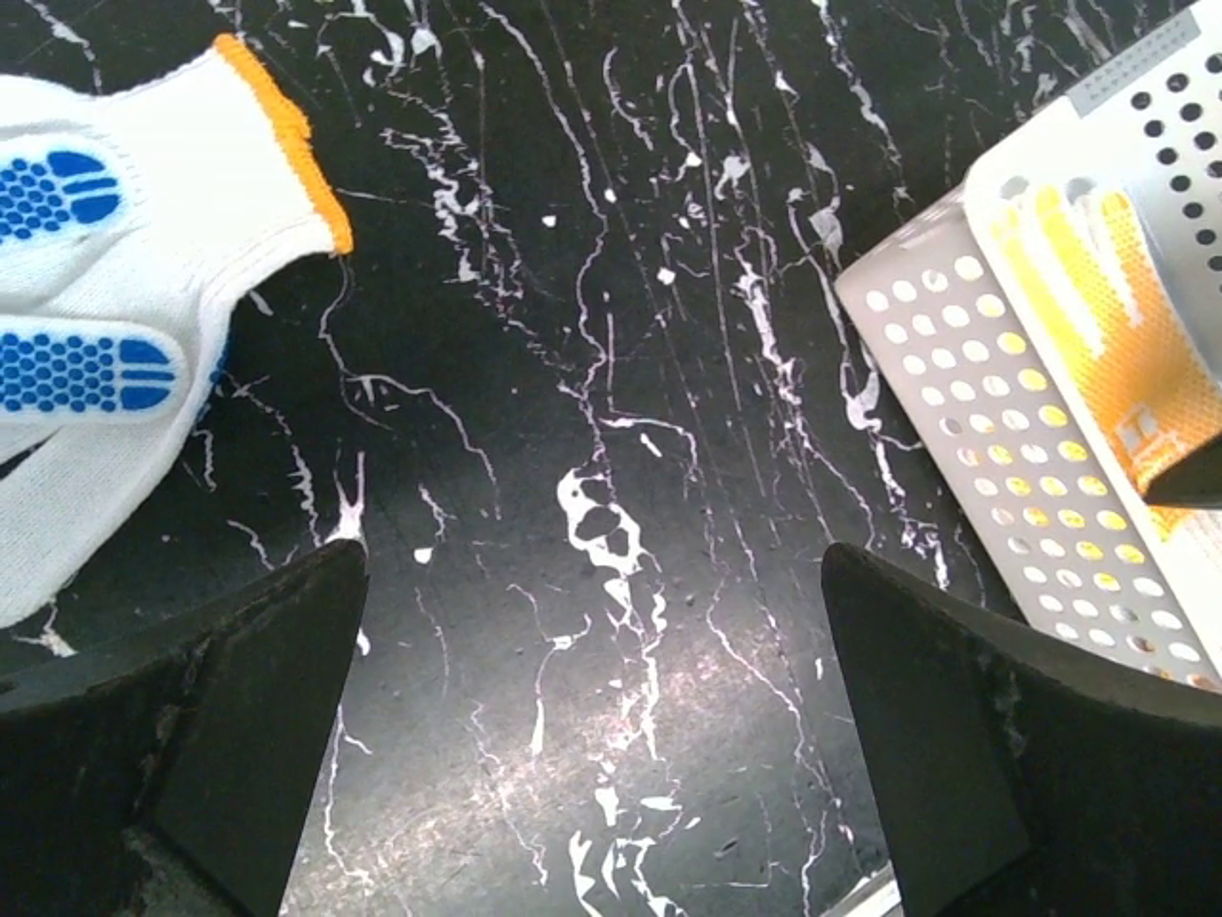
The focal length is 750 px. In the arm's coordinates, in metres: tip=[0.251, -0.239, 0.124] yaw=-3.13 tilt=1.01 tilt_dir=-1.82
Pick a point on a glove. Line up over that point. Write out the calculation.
Glove: at (159, 199)
Spot straight below the gripper: (469, 548)
Offset right in the image ≈ -0.097 m
Offset up in the image ≈ 0.101 m
Image right, in the arm's axes = (cos(yaw), sin(yaw)) = (cos(-3.13), sin(-3.13)) = (-1.000, -0.012)
Image up, in the arm's axes = (-sin(yaw), cos(yaw)) = (0.012, -1.000)
Move = offset right × image right + offset up × image up = -0.097 × (-1.000, -0.012) + 0.101 × (0.012, -1.000) = (0.098, -0.100) m
New position = tip + move = (0.251, -0.239) + (0.098, -0.100) = (0.349, -0.339) m
Distance to move = √(0.098² + (-0.100)²) = 0.140 m
Lined up before the move (within 0.02 m)? 0.140 ≥ 0.02, so no
